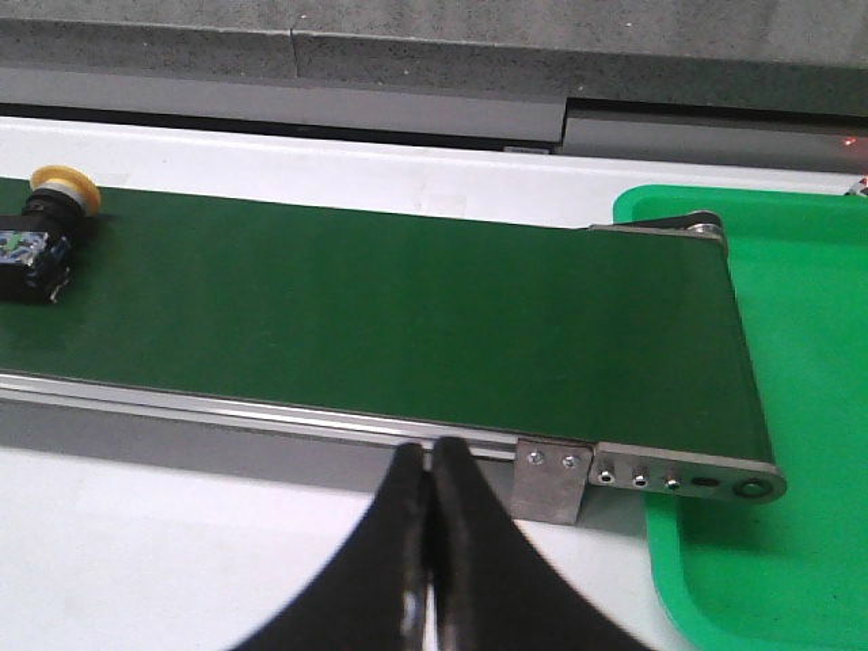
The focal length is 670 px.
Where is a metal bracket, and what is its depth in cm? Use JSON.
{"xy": [549, 475], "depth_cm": 30.5}
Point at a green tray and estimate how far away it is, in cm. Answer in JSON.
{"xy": [764, 577], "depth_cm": 31.6}
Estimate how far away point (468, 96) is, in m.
0.54
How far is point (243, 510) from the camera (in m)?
0.34
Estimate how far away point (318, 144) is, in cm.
58.1
